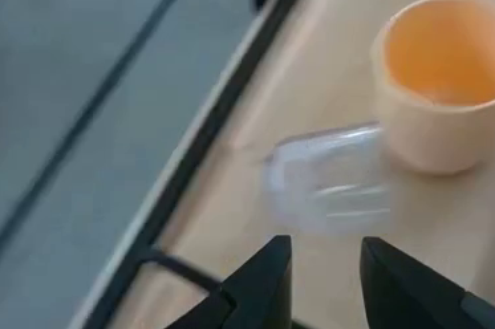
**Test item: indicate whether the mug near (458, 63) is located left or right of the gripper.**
right

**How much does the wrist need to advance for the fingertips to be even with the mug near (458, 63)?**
7.7 inches

